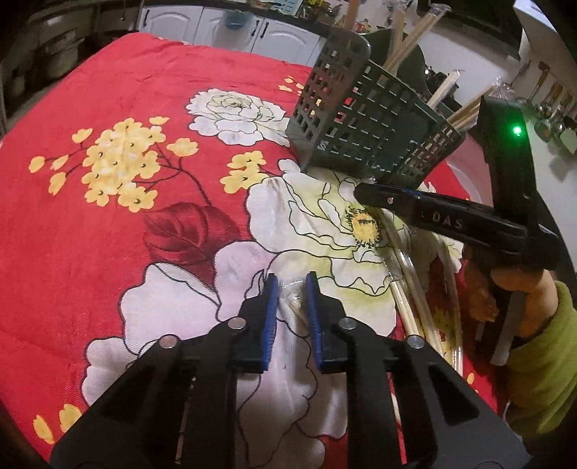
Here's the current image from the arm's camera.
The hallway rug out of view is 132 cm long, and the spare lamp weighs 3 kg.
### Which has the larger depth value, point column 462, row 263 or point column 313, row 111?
point column 462, row 263

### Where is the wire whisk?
The wire whisk is in the dark basket, which stands on the table.

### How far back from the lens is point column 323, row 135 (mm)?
163

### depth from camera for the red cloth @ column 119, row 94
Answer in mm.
150

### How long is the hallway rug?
132 cm

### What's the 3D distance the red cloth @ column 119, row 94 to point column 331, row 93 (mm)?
214

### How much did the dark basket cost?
The photo can't tell.

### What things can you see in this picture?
I can see a floral tablecloth, a dark utensil basket, wooden utensils, a wire whisk, black gripper jaws and a hand holding a black device.

